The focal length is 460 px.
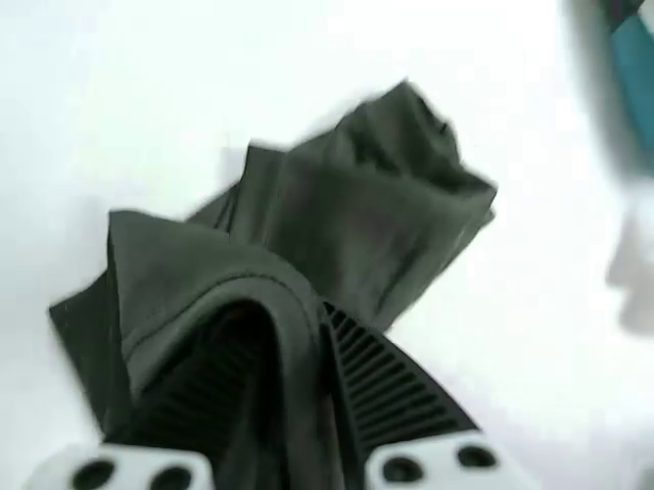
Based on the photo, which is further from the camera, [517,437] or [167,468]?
[517,437]

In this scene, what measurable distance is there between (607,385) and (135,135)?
23.3cm

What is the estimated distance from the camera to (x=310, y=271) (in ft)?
0.624

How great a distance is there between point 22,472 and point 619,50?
0.320 meters

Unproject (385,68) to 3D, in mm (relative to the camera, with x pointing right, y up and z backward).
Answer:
(30, 73, -201)

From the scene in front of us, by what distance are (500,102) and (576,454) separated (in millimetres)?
158

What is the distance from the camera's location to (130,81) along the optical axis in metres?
0.198

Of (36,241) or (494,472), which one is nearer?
(494,472)

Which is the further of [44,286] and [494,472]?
[44,286]

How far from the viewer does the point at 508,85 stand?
20.3 centimetres

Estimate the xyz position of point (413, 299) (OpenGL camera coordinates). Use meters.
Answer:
(0.041, -0.026, -0.195)

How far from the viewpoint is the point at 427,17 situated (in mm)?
201

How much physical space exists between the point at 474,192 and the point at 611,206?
6.4 cm

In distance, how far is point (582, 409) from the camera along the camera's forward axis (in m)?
0.205

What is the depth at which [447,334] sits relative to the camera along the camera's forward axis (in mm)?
203

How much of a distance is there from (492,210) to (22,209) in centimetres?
20.3

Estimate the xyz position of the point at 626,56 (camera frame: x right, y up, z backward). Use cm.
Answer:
(13.6, 8.0, -20.3)

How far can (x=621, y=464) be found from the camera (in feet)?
0.675

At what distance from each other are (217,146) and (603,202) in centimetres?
17.0

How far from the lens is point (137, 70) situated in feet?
0.651

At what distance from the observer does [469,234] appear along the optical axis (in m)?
0.201
